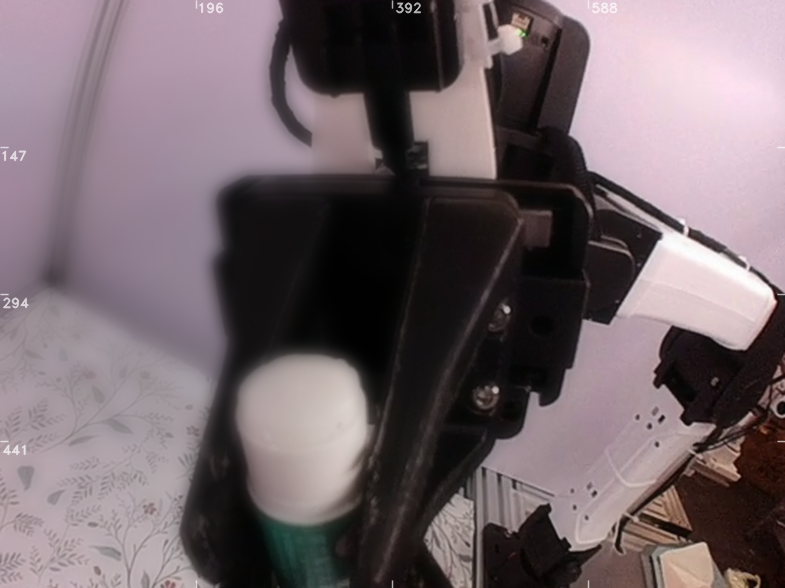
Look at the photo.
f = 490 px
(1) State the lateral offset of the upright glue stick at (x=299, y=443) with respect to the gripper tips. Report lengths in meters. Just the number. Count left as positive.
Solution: 0.005
